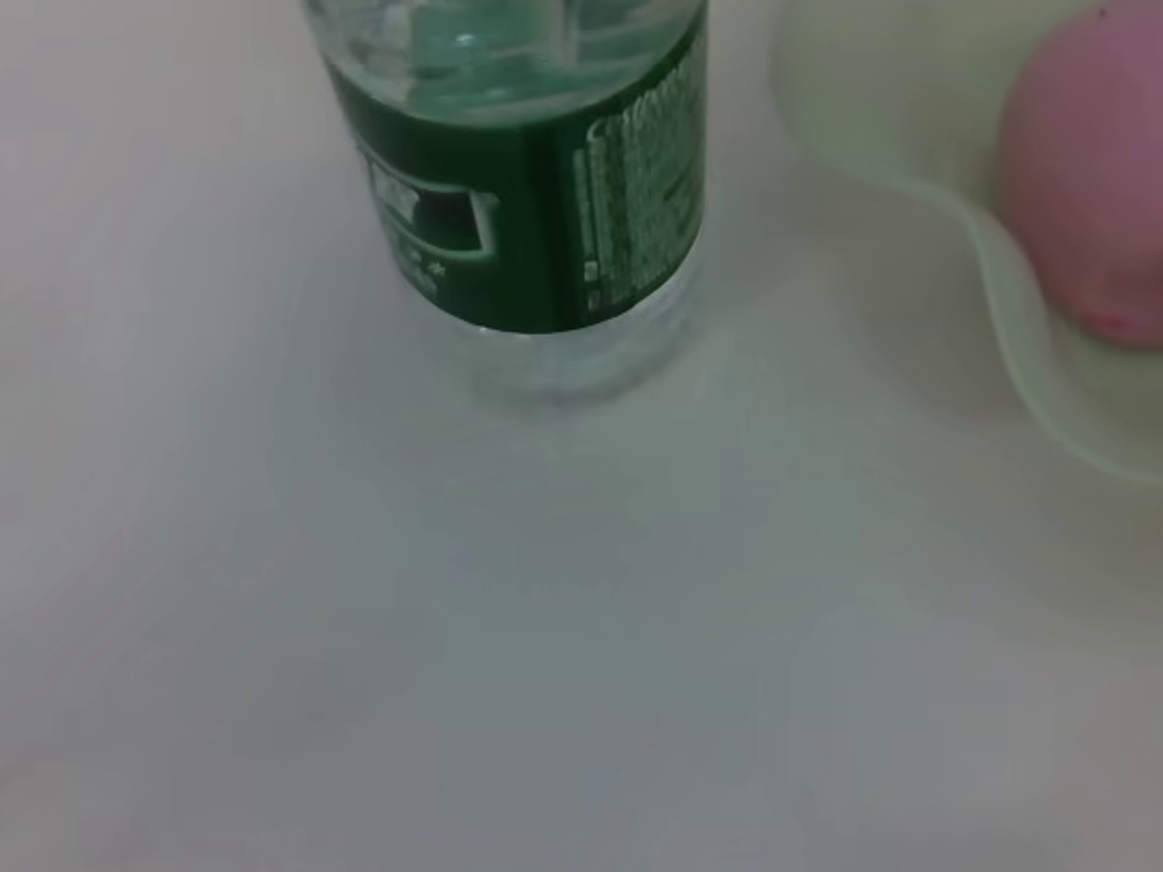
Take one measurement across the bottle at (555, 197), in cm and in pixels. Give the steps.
True size: about 5.6 cm
Endpoints: (373, 197), (703, 197)
Size in the image = 703 - 373 = 330 px
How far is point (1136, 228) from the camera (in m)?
0.22
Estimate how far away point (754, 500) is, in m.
0.25
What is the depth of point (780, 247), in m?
0.27
